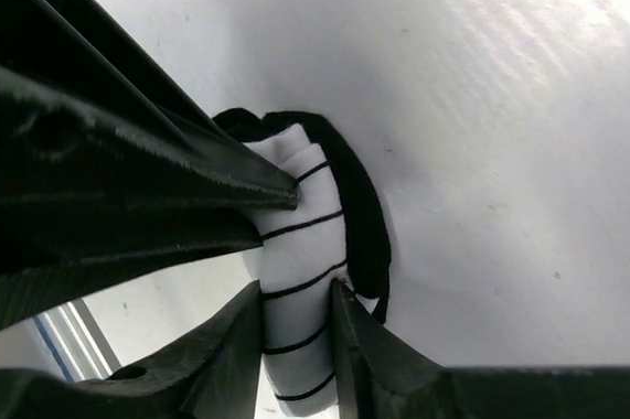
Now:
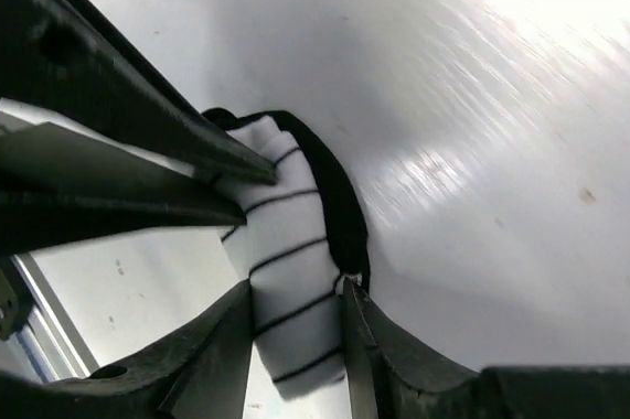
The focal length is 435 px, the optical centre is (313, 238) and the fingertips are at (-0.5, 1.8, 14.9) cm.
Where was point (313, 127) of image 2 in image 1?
[347, 136]
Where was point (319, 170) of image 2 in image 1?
[346, 187]
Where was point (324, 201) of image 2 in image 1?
[348, 222]
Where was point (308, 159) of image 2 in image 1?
[335, 175]
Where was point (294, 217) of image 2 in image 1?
[312, 246]
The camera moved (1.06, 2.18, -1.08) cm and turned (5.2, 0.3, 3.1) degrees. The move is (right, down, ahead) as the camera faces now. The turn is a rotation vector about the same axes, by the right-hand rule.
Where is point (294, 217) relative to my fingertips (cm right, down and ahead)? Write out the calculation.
Same point in image 1: (312, 246)
Lens distortion: small
Without the rotation = (312, 246) rotated by (-5.2, -0.3, -3.1) degrees = (311, 286)
Shift in y = 286 − 217 = 69 px
Pixels from centre = 286 − 238 = 48 px
Depth = (focal length × move down − pixels from centre × move ahead) / shift = (435 × 2.18 − 48 × (-1.08)) / 69 = (948.3 − (-51.84)) / 69 = 1000.14 / 69 = 14.5 cm
Right of the camera = (x − centre x) × depth / focal length = (294 − 313) × 14.5 / 435 = -0.6 cm
Down from the camera = (y − centre y) × depth / focal length = (217 − 238) × 14.5 / 435 = -0.7 cm
From the fingertips = (right, down, depth) − fingertips = (-0.6, -0.7, 14.5) − (-0.5, 1.8, 14.9) = (-0.1, -2.5, -0.4) cm
Would the fingertips close on that exact spot? no
